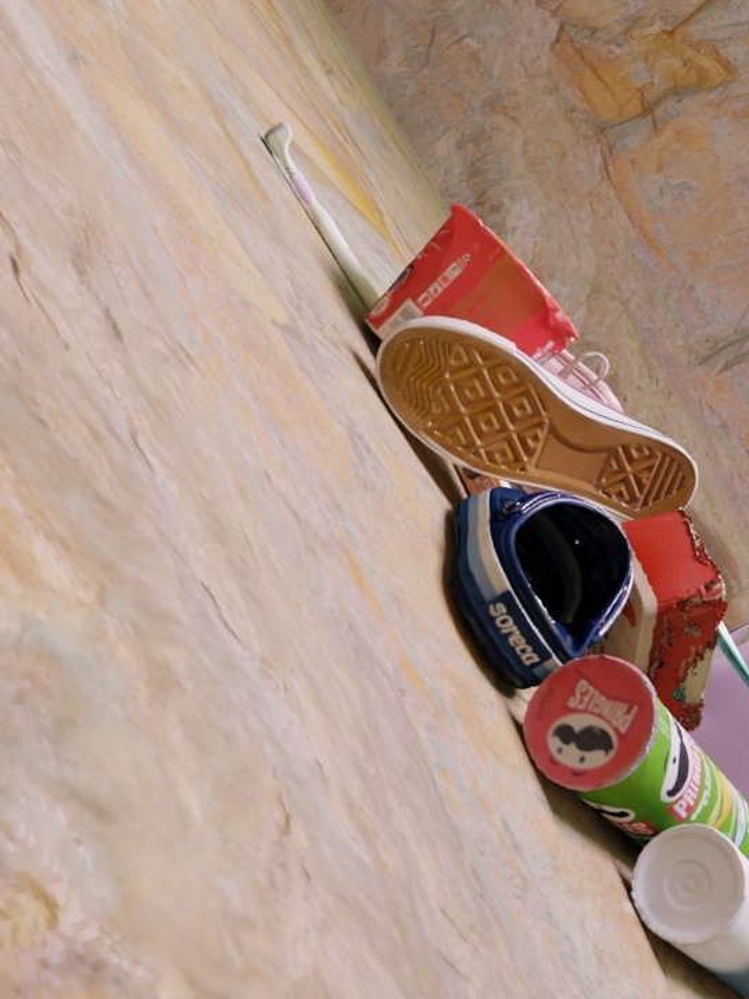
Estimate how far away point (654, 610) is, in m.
0.845
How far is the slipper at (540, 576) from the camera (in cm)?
77.3
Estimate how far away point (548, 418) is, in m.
0.835
